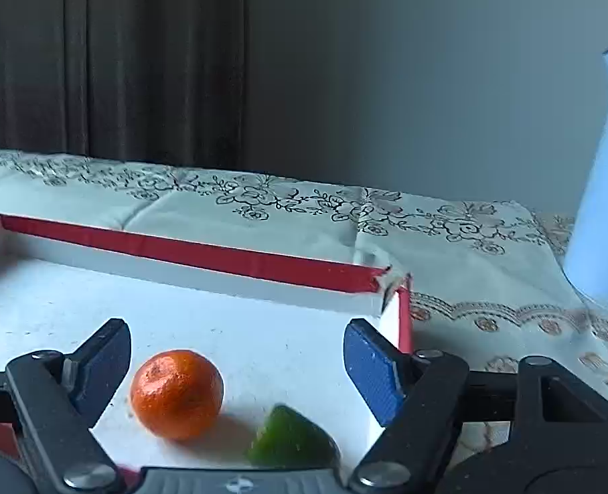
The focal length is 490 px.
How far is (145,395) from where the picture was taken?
0.213 m

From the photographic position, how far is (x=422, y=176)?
1.130 meters

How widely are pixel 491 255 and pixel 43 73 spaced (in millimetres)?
814

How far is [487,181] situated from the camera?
1050mm

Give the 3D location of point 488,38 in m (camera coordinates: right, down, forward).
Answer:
(0.399, -0.424, 0.939)

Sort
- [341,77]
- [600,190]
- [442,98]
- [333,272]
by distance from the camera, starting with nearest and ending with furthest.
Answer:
[333,272]
[600,190]
[442,98]
[341,77]

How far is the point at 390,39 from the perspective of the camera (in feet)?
3.465

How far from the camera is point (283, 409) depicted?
21.4 cm

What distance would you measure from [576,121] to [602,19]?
8.58 inches

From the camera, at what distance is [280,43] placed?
120.2 cm

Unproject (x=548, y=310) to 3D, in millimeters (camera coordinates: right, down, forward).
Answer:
(196, 53, 366)

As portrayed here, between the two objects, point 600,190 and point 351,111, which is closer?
point 600,190

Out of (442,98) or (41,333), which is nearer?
(41,333)

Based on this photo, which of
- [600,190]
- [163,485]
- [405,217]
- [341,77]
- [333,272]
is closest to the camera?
[163,485]

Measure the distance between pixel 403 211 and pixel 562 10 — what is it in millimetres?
657

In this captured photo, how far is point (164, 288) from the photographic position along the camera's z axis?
34.5 cm

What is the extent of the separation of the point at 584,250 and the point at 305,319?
0.887ft

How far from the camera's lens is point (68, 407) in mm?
73

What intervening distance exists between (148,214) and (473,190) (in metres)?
0.814

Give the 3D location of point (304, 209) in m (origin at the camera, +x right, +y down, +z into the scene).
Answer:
(0.000, -0.039, 0.523)

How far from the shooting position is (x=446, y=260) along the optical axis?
0.441 meters

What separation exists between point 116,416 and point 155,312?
0.096 meters

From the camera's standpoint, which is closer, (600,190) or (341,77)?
(600,190)
